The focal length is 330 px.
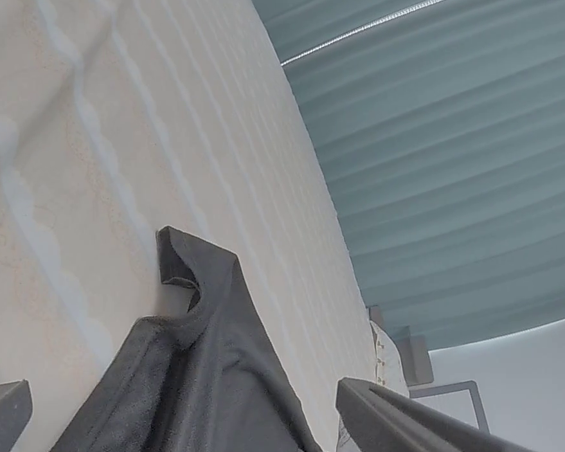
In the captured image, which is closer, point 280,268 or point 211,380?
point 211,380

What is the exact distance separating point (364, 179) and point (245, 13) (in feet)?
3.091

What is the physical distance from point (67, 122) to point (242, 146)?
11.61 inches

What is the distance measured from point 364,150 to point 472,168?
0.504 metres

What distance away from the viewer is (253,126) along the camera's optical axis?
52.5 cm

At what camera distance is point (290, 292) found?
477 mm

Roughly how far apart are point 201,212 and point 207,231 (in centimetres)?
1.7

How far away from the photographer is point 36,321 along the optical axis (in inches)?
4.47

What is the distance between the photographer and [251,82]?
0.619 metres

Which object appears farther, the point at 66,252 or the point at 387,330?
the point at 387,330

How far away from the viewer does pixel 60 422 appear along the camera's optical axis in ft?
0.363

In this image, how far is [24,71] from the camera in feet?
0.429

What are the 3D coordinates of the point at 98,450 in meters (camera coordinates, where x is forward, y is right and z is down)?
(0.118, -0.077, 0.105)

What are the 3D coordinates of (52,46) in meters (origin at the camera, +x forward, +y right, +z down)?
(0.153, -0.132, -0.112)

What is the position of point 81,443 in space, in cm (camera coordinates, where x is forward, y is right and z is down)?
(11.1, -8.1, 9.8)

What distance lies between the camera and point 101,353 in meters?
0.144

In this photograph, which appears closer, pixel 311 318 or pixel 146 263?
pixel 146 263

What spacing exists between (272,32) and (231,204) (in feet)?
4.406

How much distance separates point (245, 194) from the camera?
0.404m

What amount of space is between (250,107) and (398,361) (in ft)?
4.205

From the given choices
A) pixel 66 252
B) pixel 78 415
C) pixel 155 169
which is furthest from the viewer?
pixel 155 169

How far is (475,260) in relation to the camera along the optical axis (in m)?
1.645

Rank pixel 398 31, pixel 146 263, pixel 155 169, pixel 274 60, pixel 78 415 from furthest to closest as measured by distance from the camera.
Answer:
pixel 398 31
pixel 274 60
pixel 155 169
pixel 146 263
pixel 78 415
